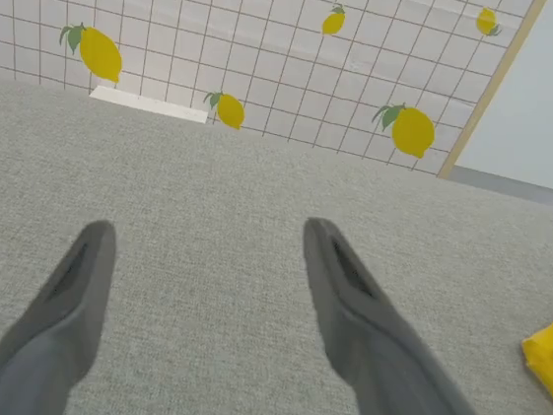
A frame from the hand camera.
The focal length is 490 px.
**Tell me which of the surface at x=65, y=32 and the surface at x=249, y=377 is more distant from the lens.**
the surface at x=65, y=32

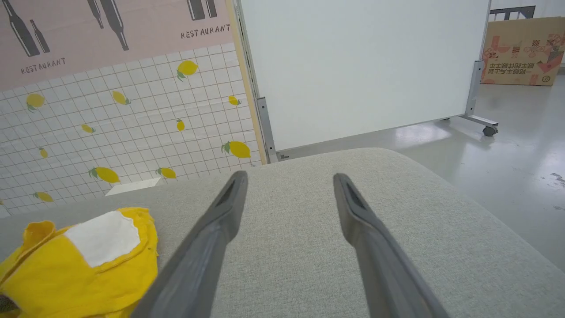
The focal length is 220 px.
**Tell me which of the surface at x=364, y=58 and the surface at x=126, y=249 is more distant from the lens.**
the surface at x=364, y=58

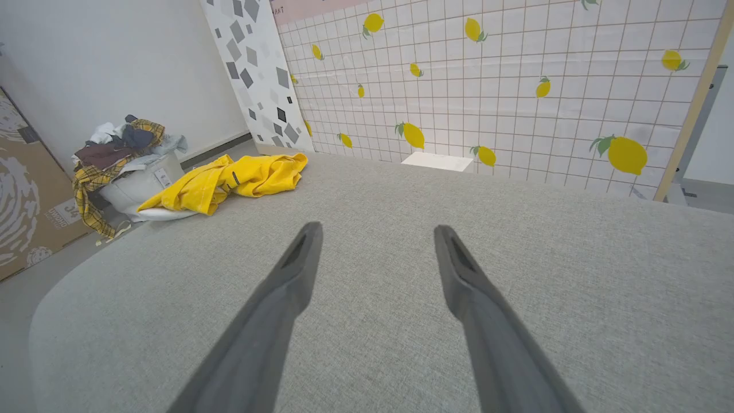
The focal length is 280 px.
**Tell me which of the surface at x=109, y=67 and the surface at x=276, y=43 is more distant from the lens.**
the surface at x=109, y=67

